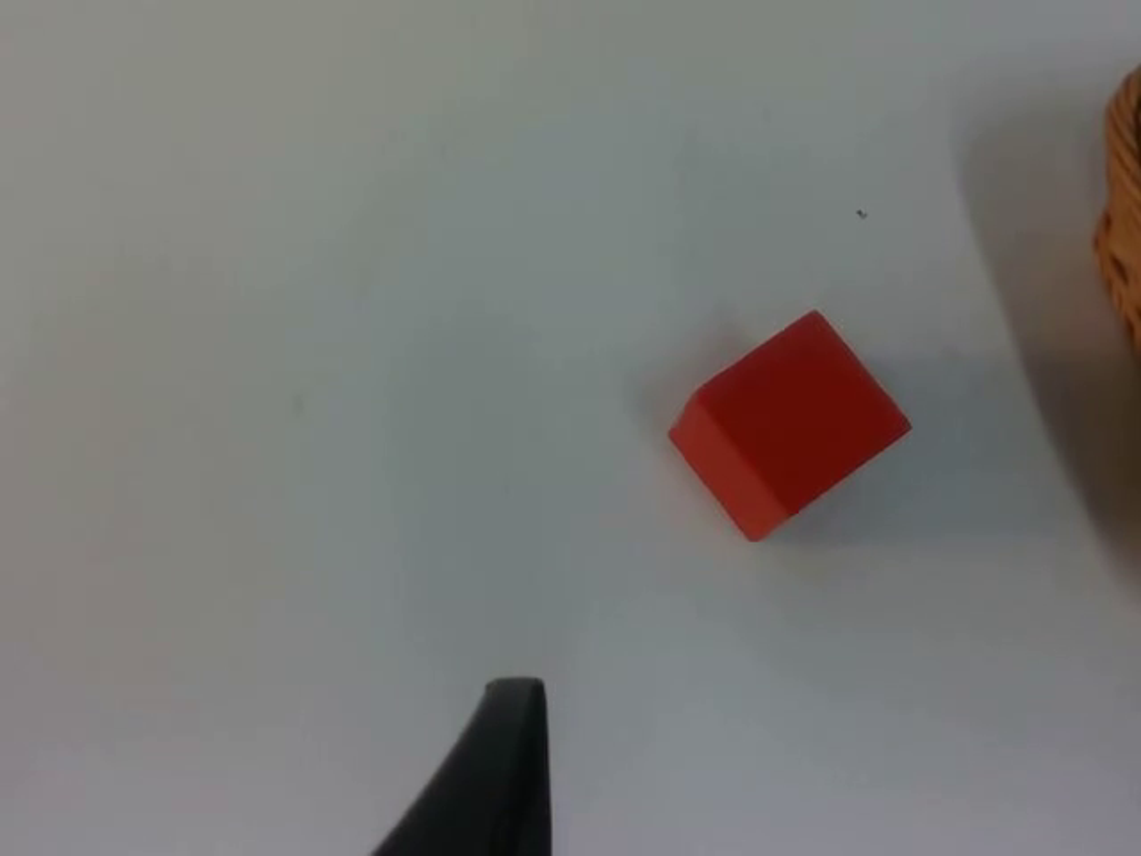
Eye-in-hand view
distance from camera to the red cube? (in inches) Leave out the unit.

13.1

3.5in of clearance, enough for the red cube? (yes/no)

yes

